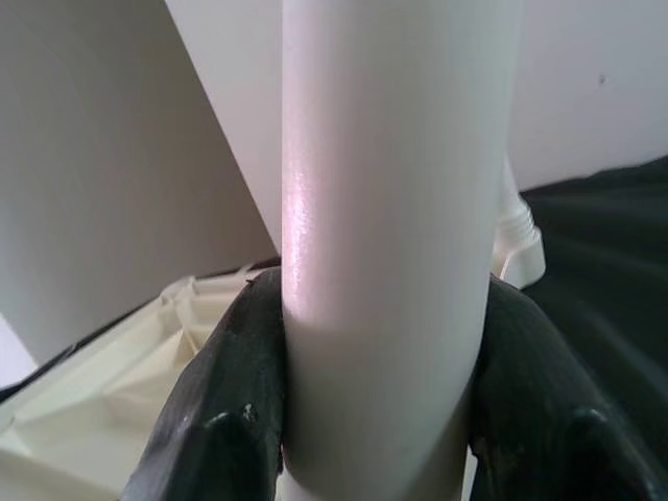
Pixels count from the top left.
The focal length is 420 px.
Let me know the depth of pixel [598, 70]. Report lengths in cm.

~42.9 cm

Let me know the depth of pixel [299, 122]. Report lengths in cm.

~6.4 cm

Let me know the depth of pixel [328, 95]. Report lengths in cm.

~5.9 cm

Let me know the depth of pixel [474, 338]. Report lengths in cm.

~6.6 cm

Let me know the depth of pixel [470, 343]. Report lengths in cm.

~6.5 cm

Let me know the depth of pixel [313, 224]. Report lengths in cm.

~6.3 cm

